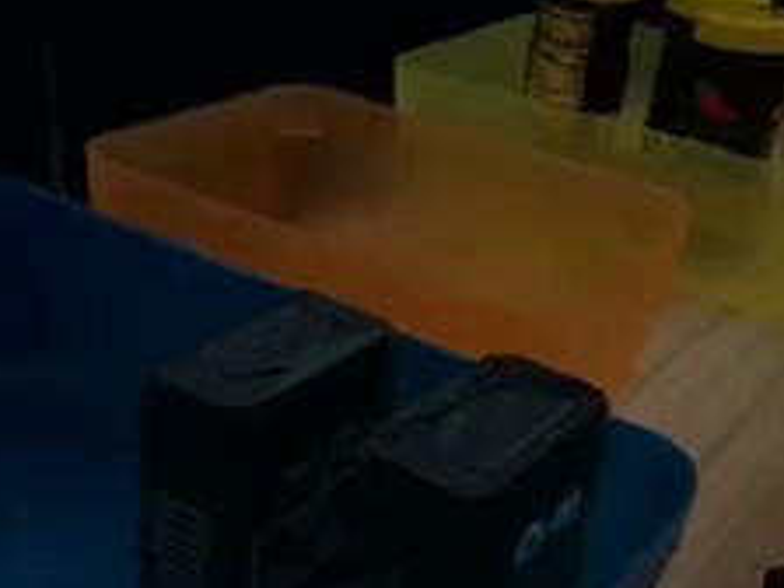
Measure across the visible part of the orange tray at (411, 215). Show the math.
Real size ~ 20.8 cm
Opposite edges: (114, 133), (666, 303)
Size in the image = sqrt((666 - 114)**2 + (303 - 133)**2) = 578 px
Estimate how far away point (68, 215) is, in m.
0.34
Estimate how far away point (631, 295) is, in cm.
41.0
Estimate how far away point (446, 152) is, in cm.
46.6
